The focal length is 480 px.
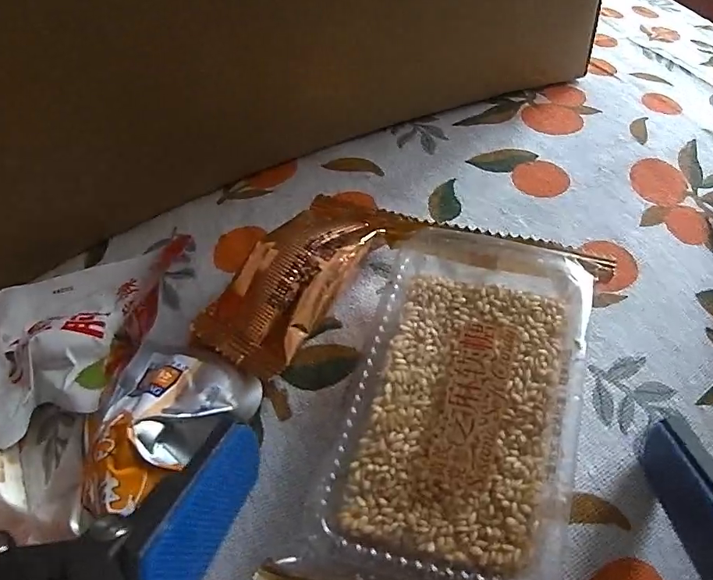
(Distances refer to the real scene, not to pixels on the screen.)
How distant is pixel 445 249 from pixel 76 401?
0.380ft

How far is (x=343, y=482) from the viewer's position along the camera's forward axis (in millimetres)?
94

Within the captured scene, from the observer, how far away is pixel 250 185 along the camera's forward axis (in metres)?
0.180

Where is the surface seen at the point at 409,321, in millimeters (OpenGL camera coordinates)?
(12, -7, -113)

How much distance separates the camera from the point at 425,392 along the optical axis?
10.1 centimetres

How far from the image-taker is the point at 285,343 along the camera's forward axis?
12.0cm

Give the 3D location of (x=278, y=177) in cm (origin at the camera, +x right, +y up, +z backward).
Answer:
(-3.1, 4.3, -18.0)

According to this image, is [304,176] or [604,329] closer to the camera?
[604,329]

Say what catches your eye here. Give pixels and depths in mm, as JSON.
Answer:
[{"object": "brown wrapper", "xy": [296, 286], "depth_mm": 126}, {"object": "large cardboard box", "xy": [241, 35], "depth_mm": 135}, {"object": "white pouch", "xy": [61, 341], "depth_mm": 128}, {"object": "orange-silver pouch", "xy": [147, 433], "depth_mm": 108}]

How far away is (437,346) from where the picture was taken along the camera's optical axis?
10.7cm

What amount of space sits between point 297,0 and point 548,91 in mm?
123

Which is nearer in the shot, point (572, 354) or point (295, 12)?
point (572, 354)

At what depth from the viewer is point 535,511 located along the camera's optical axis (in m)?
0.084

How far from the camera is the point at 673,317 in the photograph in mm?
119

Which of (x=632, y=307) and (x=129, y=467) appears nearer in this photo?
(x=129, y=467)

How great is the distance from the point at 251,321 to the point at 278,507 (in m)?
0.048

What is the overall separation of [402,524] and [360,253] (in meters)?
0.074

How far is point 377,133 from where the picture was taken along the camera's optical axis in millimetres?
187
